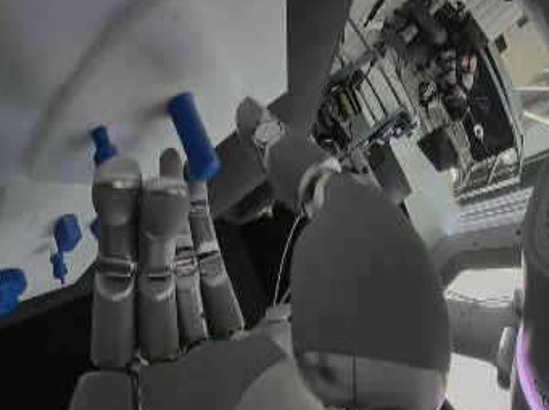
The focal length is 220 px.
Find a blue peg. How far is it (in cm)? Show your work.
Location: (192, 135)
Edge pixels: (177, 95), (210, 178)
Size in the image = √((210 - 177)² + (178 - 95)²) = 89 px
True size ≈ 4.5 cm
Depth = focal length · true size / size in the image = 220 · 4.5 / 89 = 11.1 cm
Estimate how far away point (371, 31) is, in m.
1.72
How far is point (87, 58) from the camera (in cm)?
6.5
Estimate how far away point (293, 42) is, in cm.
15.3
